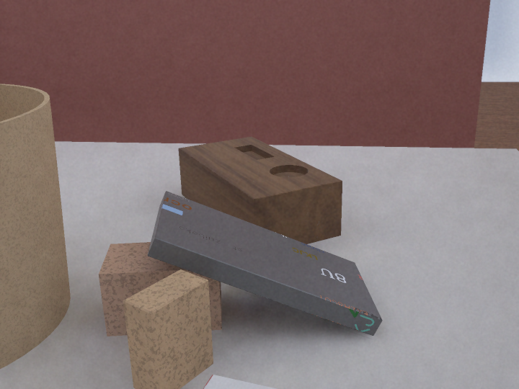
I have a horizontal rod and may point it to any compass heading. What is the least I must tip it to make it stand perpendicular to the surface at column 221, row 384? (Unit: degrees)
90 deg
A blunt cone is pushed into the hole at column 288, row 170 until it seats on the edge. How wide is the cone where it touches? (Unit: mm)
34 mm
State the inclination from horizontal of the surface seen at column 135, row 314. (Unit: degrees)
90 deg
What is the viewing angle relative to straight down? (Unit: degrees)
69 deg
